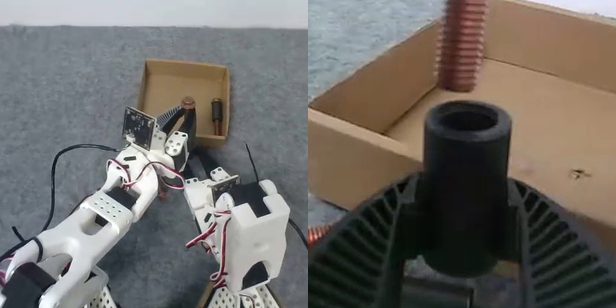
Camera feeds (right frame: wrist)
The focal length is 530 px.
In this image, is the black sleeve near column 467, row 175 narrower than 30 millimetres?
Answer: Yes
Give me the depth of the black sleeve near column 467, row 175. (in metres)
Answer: Approx. 0.106 metres
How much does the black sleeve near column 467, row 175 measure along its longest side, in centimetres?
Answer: Approx. 3.7 centimetres
